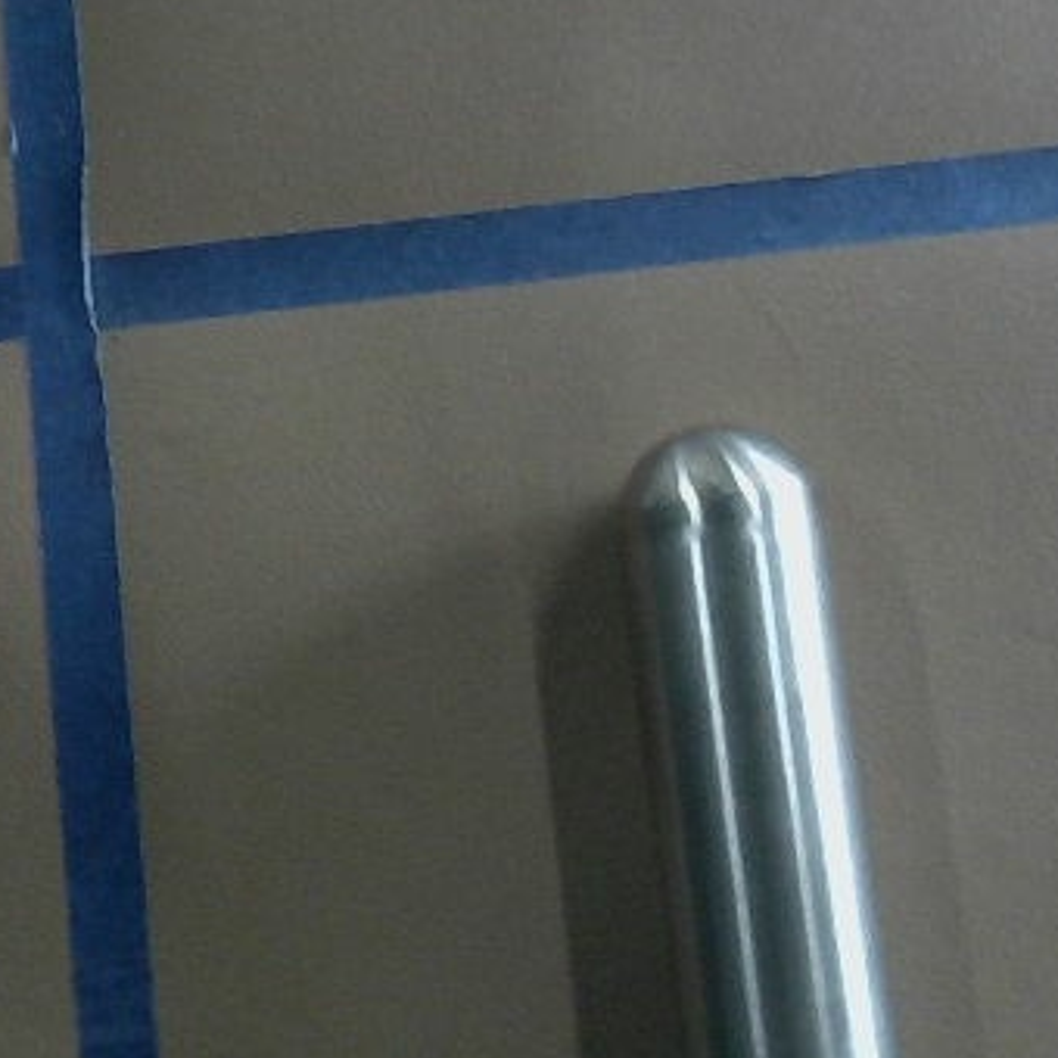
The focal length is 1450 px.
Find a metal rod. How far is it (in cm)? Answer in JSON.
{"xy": [782, 981], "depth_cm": 16.2}
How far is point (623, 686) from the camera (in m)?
0.18
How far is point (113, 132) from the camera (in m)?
0.19
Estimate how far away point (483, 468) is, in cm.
18.6
